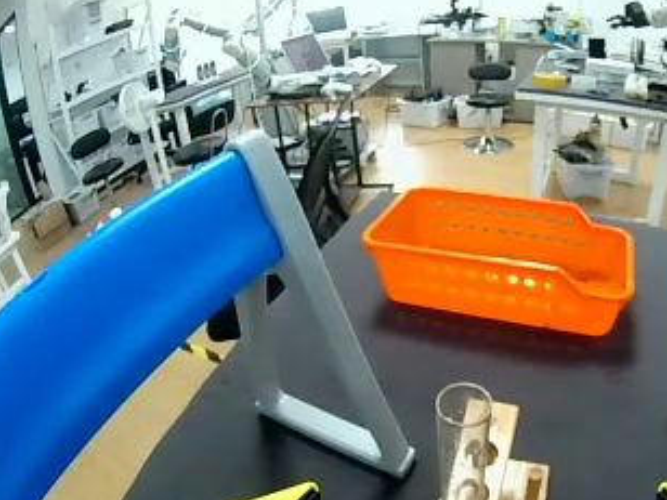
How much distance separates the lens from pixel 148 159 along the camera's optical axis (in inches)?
131.12

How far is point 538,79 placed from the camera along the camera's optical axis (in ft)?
5.00

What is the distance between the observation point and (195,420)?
1.448 ft

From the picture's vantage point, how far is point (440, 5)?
4.70 meters

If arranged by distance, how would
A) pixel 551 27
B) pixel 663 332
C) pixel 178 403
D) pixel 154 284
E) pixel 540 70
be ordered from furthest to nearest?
pixel 551 27 > pixel 540 70 > pixel 178 403 > pixel 663 332 > pixel 154 284

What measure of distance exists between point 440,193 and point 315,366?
0.28 metres

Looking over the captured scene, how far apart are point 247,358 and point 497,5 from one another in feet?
16.92

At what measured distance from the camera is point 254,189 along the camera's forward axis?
0.25 metres

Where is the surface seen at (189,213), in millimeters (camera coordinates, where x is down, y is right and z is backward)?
(-20, -73, -224)

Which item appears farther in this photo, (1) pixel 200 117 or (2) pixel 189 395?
(1) pixel 200 117

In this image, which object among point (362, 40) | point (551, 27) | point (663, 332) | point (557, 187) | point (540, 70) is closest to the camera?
point (663, 332)

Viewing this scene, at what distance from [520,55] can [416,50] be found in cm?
172.9

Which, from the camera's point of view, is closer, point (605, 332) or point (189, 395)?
point (605, 332)

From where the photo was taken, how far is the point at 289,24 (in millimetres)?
3263

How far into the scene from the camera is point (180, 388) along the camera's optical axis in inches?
63.68

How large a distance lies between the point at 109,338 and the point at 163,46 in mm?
2889

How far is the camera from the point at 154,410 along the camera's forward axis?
5.071 ft

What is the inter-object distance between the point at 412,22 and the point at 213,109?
3.64 metres

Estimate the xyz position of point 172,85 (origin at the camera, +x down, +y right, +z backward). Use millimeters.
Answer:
(-1799, -1873, -4635)

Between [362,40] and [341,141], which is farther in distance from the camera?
[362,40]

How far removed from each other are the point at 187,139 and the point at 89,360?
2.96m

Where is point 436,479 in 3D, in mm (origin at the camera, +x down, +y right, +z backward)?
(184, 75, -329)

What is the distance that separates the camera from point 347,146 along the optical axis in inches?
113.66
